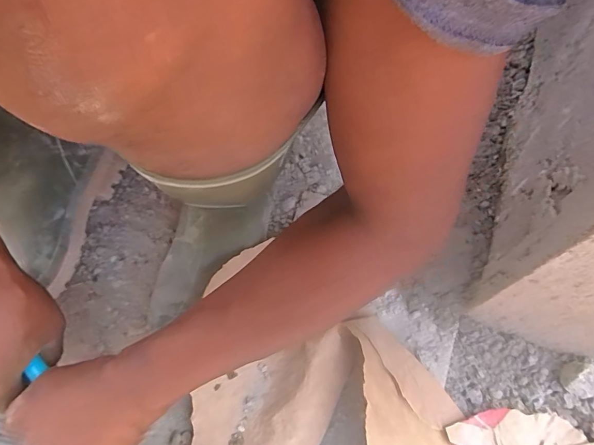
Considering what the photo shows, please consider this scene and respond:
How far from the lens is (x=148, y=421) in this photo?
30.0 cm

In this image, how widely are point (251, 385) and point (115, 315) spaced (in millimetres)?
177

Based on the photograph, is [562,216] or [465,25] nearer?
[465,25]

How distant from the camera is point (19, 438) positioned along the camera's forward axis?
294mm

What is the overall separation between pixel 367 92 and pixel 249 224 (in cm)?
28.4

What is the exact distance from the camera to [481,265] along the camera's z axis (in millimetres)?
449

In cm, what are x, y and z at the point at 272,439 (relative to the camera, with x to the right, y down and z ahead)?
(-2.3, 21.3, 40.1)

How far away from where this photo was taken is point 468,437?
395 mm

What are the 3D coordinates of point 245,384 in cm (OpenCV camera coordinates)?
(-5.4, 17.2, 43.5)

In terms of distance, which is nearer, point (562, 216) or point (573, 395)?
point (562, 216)

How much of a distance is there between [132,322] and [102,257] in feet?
0.291

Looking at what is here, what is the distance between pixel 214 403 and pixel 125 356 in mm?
150

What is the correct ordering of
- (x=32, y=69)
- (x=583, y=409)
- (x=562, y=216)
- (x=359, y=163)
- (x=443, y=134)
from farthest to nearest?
1. (x=583, y=409)
2. (x=562, y=216)
3. (x=359, y=163)
4. (x=443, y=134)
5. (x=32, y=69)

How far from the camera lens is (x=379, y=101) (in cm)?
18.1

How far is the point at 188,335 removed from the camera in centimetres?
29.3

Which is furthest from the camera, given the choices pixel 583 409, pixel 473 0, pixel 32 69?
pixel 583 409

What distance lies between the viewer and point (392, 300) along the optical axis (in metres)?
0.456

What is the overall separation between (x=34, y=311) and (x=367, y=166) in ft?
0.949

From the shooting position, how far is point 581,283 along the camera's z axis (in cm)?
29.3

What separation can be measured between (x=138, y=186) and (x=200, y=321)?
298 millimetres

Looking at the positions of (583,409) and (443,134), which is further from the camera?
(583,409)

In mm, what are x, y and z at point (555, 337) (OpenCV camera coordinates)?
(259, 115, 401)

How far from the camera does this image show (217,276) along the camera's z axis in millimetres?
426
